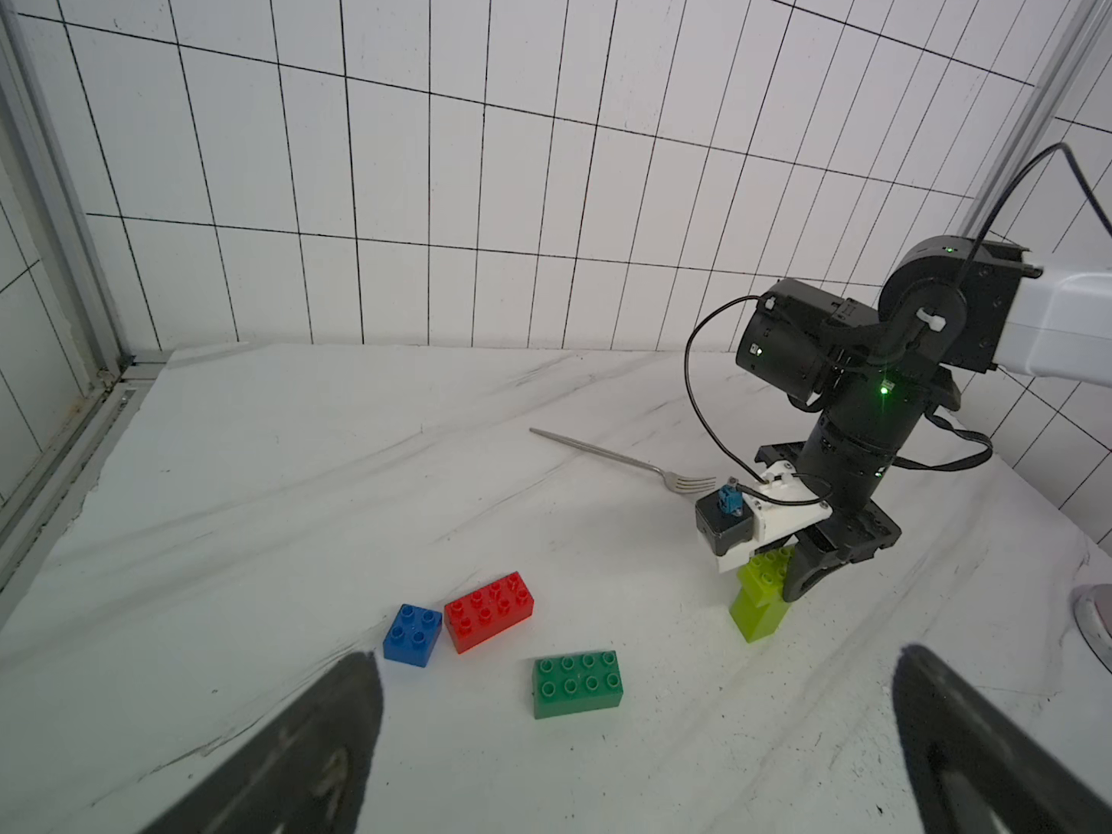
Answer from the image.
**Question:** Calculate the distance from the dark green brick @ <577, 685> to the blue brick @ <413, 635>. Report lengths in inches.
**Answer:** 4.8in or so.

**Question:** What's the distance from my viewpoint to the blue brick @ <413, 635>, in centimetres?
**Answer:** It's 36.5cm away.

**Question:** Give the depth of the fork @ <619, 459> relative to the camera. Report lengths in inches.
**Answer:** The fork @ <619, 459> sits about 22.6in away.

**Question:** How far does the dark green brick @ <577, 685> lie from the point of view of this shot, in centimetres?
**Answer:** About 36.8cm from the camera.

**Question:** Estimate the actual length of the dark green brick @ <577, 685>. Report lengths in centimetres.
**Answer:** Around 6.4cm, longest side.

